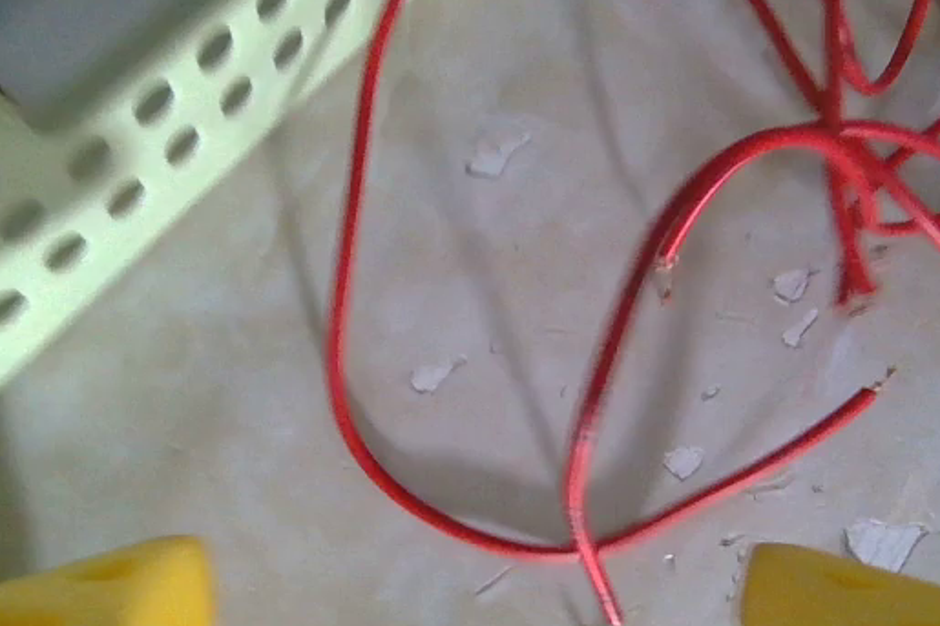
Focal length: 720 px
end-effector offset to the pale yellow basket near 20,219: 7.5 centimetres left; 3.5 centimetres up; 4.2 centimetres forward
